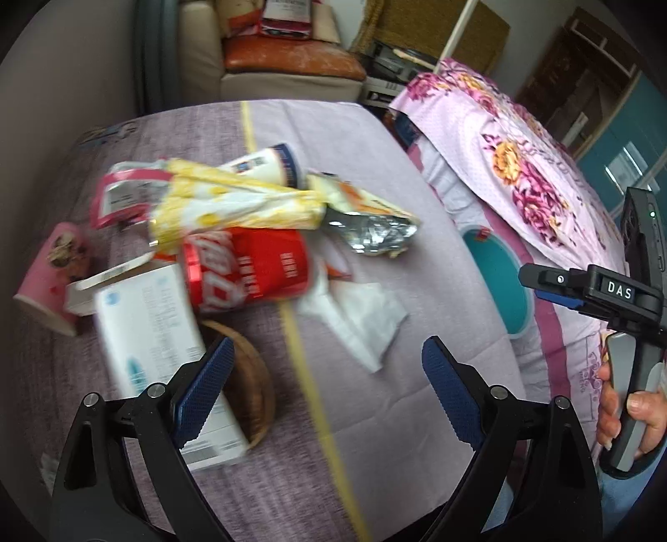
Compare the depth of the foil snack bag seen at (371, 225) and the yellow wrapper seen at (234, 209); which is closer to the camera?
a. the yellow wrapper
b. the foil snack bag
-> a. the yellow wrapper
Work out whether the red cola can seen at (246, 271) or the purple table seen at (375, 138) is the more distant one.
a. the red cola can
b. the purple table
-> b. the purple table
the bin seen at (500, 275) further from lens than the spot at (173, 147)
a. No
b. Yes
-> b. Yes
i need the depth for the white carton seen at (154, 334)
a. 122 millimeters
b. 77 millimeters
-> a. 122 millimeters
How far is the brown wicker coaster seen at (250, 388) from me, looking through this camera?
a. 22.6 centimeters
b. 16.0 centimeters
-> b. 16.0 centimeters
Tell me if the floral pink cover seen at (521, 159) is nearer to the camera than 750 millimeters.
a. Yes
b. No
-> a. Yes
